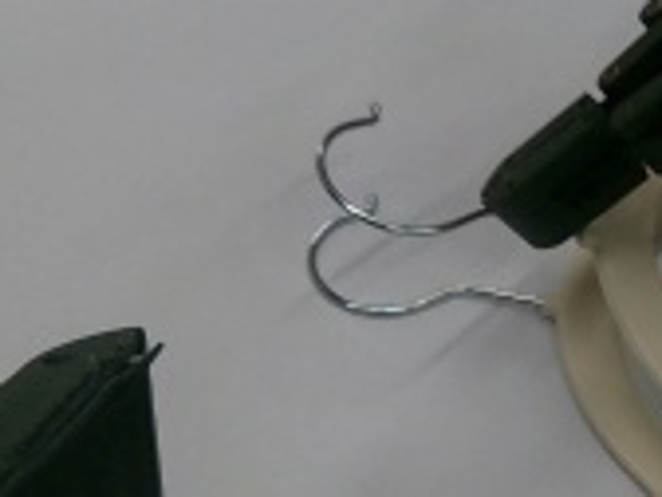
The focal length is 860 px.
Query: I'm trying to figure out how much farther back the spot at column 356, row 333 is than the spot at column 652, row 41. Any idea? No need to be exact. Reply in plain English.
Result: By about 34 mm.
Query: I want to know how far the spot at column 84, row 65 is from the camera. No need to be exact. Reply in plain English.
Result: About 358 mm from the camera.
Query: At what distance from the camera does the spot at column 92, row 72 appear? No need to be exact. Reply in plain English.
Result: It's 354 mm away.
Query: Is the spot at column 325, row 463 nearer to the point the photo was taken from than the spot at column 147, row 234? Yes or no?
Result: Yes.
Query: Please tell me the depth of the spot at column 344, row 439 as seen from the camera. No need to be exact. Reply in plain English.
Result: It's roughly 230 mm from the lens.
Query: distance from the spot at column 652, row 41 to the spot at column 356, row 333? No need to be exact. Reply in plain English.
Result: Straight line: 116 mm.
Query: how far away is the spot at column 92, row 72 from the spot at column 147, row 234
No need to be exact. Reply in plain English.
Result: It comes to 98 mm.
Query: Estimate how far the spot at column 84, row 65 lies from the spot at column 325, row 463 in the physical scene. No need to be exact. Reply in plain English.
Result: approx 209 mm
